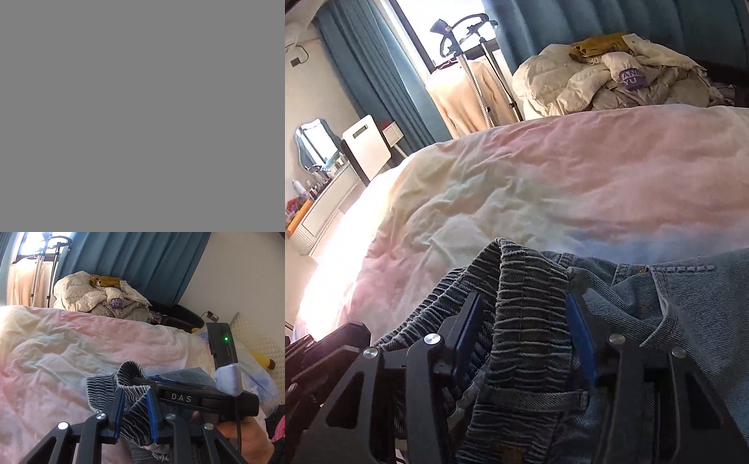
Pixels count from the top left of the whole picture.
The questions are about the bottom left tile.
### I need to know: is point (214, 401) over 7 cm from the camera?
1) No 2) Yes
2

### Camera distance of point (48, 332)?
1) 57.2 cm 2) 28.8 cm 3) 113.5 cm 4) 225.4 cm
2

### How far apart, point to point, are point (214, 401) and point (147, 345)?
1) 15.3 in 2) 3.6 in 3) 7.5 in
1

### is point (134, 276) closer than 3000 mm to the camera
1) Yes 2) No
1

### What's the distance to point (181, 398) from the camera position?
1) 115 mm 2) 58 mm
1

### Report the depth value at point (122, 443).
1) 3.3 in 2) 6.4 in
2

